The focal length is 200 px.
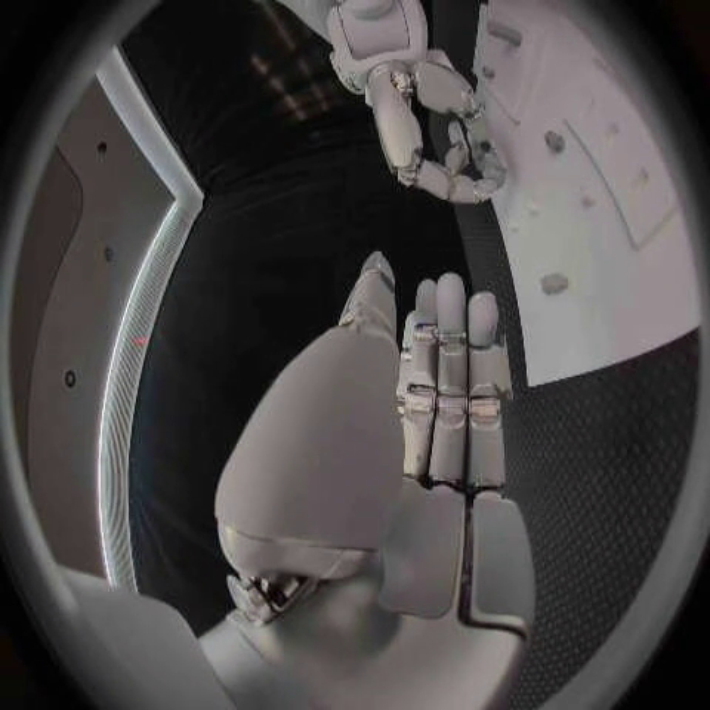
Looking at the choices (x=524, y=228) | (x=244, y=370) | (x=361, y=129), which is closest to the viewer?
(x=524, y=228)

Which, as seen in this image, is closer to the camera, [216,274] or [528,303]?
[528,303]

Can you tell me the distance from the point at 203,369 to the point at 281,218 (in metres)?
0.726

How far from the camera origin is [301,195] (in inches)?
37.46

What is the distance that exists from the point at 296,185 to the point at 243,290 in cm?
59.8

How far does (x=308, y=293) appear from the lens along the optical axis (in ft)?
2.552

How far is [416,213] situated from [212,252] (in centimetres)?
118.0

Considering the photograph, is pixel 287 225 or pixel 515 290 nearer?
pixel 515 290

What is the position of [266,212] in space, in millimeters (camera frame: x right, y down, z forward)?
(-531, -656, 972)

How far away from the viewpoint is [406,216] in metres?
0.792

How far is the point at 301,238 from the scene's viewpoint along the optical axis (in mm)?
862

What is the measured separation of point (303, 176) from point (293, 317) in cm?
77.9

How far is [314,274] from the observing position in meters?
0.796

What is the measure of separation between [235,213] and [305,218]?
586 millimetres

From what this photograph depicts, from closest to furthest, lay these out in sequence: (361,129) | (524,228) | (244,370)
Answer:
(524,228)
(244,370)
(361,129)

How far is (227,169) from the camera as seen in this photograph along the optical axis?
113.8 centimetres

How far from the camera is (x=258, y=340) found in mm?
760

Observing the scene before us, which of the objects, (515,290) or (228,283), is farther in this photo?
(228,283)

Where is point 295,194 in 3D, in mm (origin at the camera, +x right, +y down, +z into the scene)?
(-364, -726, 965)

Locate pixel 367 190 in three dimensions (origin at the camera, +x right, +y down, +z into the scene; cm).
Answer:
(4.1, -65.9, 87.5)

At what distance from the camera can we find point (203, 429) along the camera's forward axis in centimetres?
67.4

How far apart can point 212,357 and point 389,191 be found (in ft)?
3.429

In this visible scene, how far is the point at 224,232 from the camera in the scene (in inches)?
39.81
